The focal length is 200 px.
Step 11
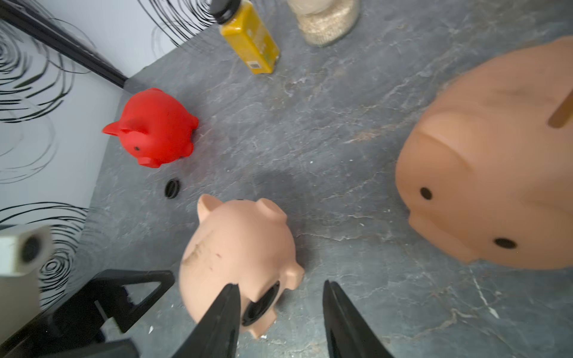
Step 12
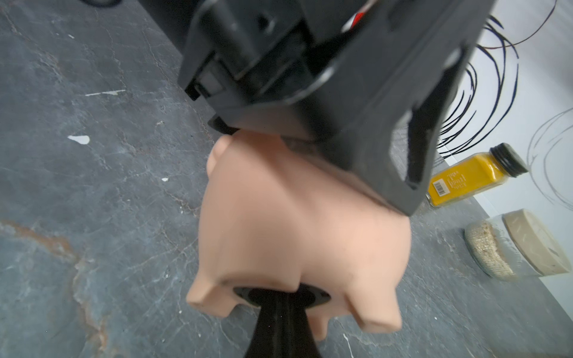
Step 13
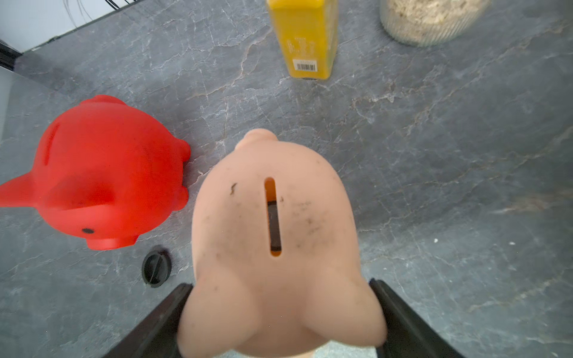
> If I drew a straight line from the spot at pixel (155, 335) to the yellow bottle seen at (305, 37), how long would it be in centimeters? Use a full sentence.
Measured in 3D, the distance from the spot at pixel (155, 335) to the yellow bottle seen at (305, 37) is 18.3 centimetres.
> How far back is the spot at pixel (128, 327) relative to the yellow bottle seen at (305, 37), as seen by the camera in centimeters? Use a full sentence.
Behind the yellow bottle seen at (305, 37), at a greater camera distance, sits the spot at pixel (128, 327), by 6.9 centimetres.
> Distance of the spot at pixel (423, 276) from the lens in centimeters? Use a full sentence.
From where the picture was taken, the spot at pixel (423, 276) is about 15.6 centimetres away.
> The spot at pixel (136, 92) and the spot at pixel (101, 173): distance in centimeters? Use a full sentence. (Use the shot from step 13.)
A string stretched from the spot at pixel (136, 92) to the spot at pixel (101, 173) would measure 18.8 centimetres.
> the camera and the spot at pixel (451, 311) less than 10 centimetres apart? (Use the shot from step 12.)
no
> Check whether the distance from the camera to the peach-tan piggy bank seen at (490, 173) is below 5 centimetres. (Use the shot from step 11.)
no
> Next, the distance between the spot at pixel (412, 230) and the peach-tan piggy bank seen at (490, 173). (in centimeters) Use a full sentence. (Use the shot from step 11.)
The peach-tan piggy bank seen at (490, 173) lies at a distance from the spot at pixel (412, 230) of about 10.6 centimetres.
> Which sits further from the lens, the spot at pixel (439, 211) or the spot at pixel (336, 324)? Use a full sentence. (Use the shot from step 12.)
Ranking the spot at pixel (336, 324) and the spot at pixel (439, 211) by depth, the farther comes out as the spot at pixel (439, 211).
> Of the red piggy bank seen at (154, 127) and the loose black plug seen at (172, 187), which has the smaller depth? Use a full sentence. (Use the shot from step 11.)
Between the red piggy bank seen at (154, 127) and the loose black plug seen at (172, 187), the lens is nearest to the red piggy bank.
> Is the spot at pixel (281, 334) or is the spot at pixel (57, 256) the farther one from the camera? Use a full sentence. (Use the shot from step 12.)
Measured from the camera, the farther of the spot at pixel (281, 334) and the spot at pixel (57, 256) is the spot at pixel (57, 256).
